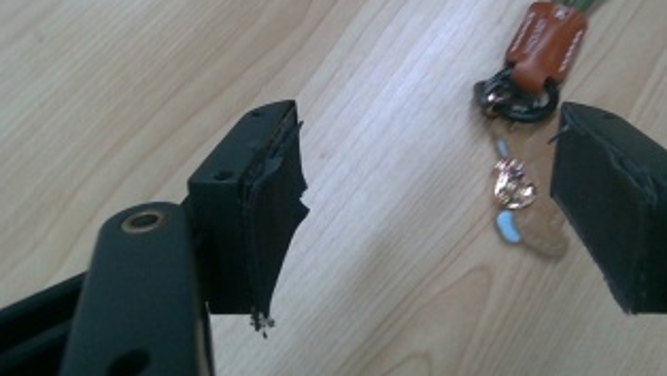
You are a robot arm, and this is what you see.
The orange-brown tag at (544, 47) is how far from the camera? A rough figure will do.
19 cm
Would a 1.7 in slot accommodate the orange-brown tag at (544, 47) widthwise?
yep
